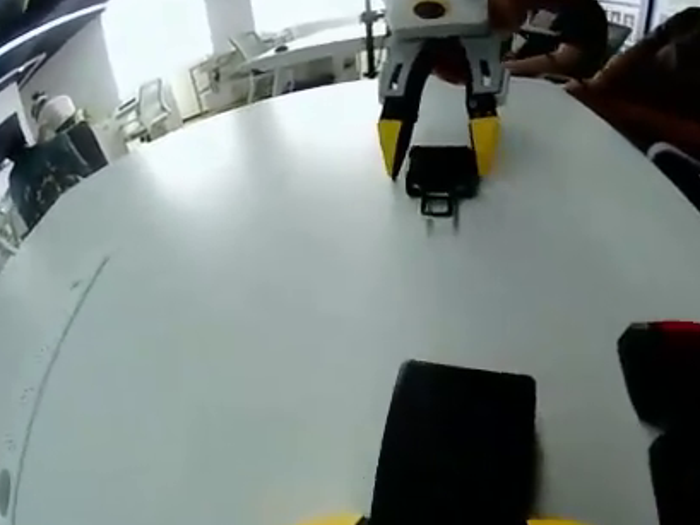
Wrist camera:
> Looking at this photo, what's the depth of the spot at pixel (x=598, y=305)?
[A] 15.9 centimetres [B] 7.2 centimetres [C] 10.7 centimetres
A
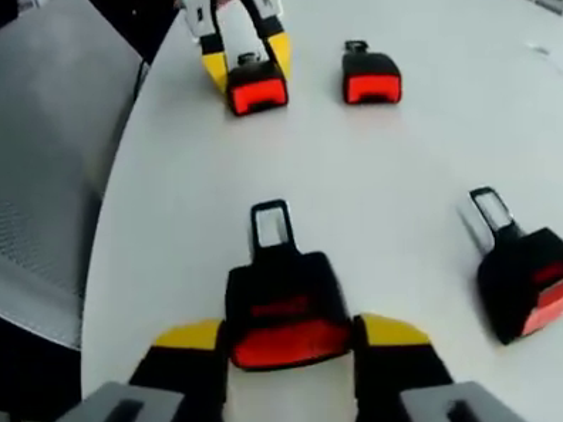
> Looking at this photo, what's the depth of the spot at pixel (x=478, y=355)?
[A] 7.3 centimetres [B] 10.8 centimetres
B
